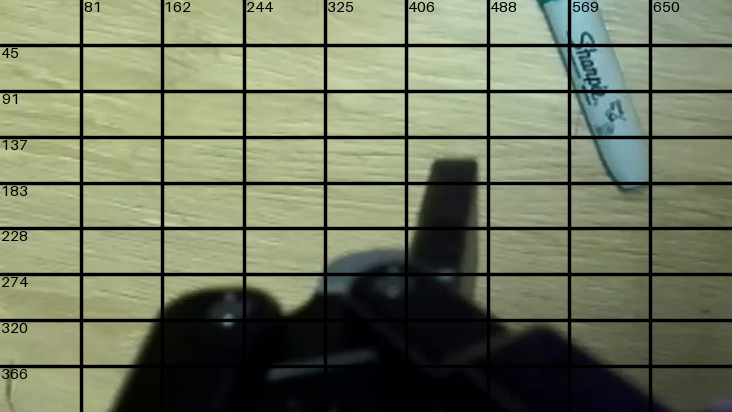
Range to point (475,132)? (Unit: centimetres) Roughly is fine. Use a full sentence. The estimated depth of point (475,132) from the camera is 41 cm.
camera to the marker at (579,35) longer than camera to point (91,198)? No
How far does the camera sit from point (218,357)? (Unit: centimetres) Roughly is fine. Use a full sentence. The z-distance from the camera to point (218,357) is 11 cm.
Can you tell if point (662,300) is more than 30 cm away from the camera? Yes
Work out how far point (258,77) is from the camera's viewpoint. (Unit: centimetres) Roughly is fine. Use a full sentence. Looking through the camera, point (258,77) is about 43 cm away.
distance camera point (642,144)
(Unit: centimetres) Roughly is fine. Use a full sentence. Relative to the camera, point (642,144) sits at a depth of 39 cm.
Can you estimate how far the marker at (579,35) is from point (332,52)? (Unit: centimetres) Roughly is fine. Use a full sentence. In the real scene, point (332,52) and the marker at (579,35) are separated by 11 cm, point to point.
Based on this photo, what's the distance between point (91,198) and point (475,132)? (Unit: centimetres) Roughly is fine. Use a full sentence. The distance separating point (91,198) and point (475,132) is roughly 18 cm.
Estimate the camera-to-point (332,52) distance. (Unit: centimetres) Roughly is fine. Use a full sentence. Point (332,52) has a depth from the camera of 42 cm.
